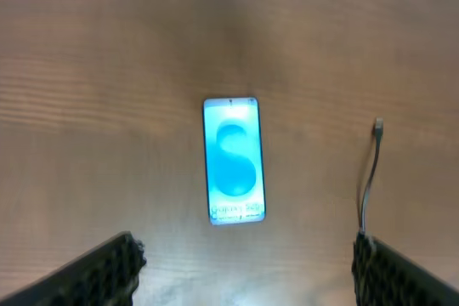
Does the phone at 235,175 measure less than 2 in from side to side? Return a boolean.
False
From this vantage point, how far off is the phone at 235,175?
The phone at 235,175 lies at roughly 14 in from the camera.
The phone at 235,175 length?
In the real world, the longest dimension of the phone at 235,175 is about 6 in.
